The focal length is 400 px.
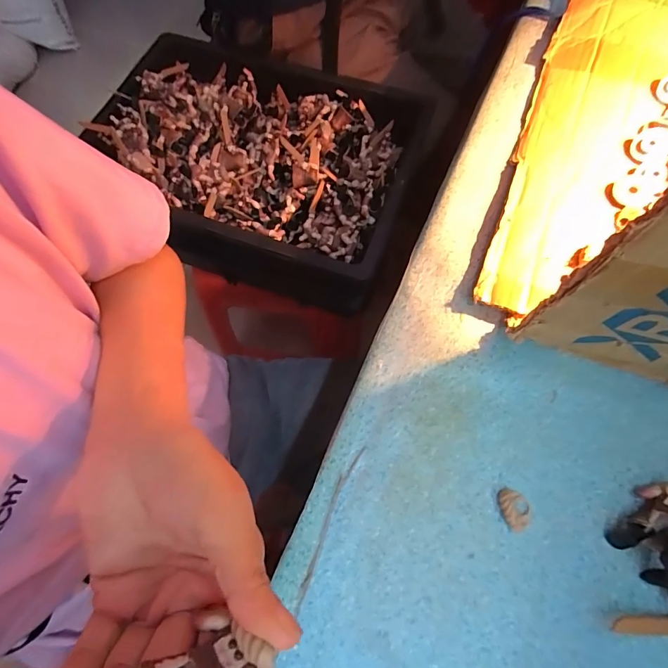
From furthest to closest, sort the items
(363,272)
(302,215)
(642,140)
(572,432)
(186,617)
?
(302,215), (363,272), (642,140), (572,432), (186,617)

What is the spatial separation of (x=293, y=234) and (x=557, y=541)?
0.464 metres

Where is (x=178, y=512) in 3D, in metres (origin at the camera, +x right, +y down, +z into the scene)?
(-0.060, 0.069, 0.153)

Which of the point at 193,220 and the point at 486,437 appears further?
the point at 193,220

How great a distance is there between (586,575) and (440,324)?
177 millimetres

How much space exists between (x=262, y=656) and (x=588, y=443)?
23.6cm

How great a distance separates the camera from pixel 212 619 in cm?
14.6

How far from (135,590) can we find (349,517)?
0.424 feet

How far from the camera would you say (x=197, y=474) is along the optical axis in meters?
0.157

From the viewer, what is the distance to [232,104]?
0.572 meters

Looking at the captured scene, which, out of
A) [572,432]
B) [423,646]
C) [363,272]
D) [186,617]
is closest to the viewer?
[186,617]

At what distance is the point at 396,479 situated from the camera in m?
0.261

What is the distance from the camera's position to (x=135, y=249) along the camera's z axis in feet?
0.870

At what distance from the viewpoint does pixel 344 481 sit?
0.261 meters

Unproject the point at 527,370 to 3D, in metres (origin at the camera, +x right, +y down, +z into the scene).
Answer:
(0.137, 0.026, 0.279)

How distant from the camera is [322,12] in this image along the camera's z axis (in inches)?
22.19

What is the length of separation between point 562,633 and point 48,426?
0.997 feet

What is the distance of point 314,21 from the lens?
1.903ft

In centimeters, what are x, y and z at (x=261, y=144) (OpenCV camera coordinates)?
(-10.5, -27.4, 57.2)

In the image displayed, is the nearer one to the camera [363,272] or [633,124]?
[633,124]

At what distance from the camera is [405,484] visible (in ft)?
0.852

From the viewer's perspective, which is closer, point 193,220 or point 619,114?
point 619,114

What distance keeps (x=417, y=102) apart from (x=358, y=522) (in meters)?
0.574
